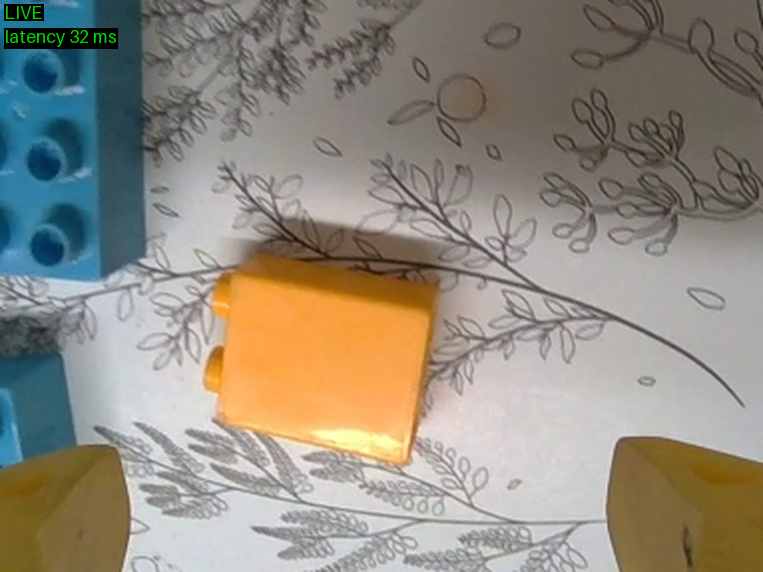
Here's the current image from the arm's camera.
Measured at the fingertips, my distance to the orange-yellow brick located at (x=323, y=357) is 0.05 m.
